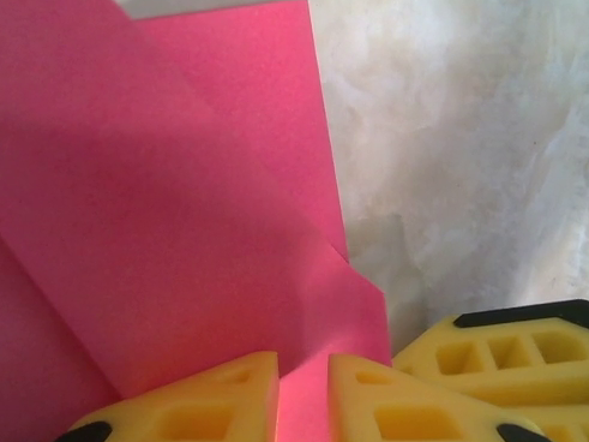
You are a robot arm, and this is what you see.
> which one is more distant the point at column 59, row 249 or the point at column 240, row 366
the point at column 240, row 366
> Checking: how far is the paper plane seen at column 163, row 222 from my camera right now? (Unit: centimeters)
7.1 centimetres
> Estimate the distance between the camera and the point at column 53, row 392. (Unit: centimeters)
6.6 centimetres
> distance from camera to the point at column 280, row 243? (Unit: centimeters)
8.7 centimetres
> For this image, determine the depth of the point at column 484, row 382. (Unit: centimeters)
9.1 centimetres
> Compare the depth of the point at column 473, row 297 and the point at column 354, row 430. Which is farther?
the point at column 473, row 297
